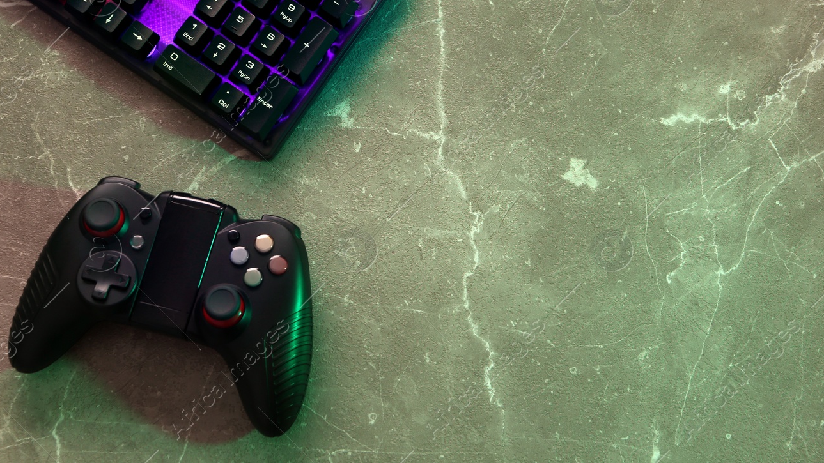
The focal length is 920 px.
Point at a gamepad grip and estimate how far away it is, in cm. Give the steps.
Pixel: (176, 290)
Edges: (41, 253), (311, 325)
Span in pixels = √((311 - 41)² + (325 - 253)²) = 279 px
Actual span ≈ 15.8 cm
Distance from the camera = focal length × actual span / span in pixels = 920 × 15.8 / 279 = 52.1 cm
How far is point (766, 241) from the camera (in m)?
0.577
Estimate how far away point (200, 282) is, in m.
0.523
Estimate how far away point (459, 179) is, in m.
0.572
